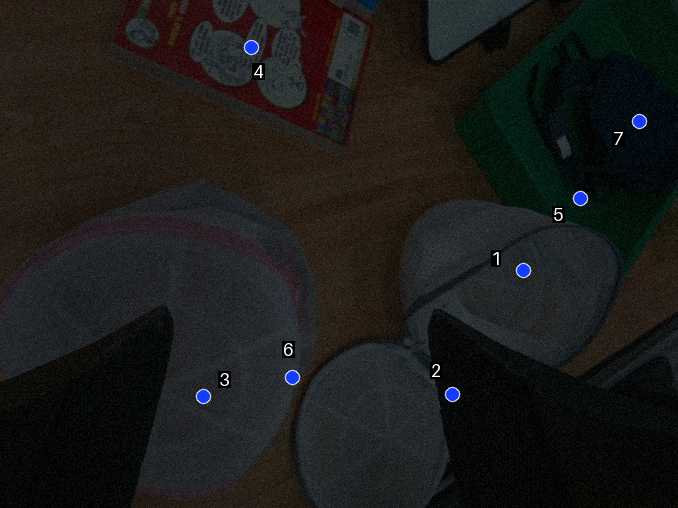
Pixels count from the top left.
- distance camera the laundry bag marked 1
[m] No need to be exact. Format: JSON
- {"value_m": 0.40}
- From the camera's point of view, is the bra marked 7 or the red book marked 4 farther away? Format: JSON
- {"value": "bra"}
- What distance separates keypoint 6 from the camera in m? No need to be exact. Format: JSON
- {"value_m": 0.25}
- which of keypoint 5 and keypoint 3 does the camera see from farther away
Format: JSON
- {"value": "keypoint 5"}
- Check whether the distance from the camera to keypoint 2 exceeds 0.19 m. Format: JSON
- {"value": false}
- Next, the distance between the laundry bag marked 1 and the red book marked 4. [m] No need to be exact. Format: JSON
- {"value_m": 0.29}
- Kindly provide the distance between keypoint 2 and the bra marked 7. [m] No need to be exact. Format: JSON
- {"value_m": 0.58}
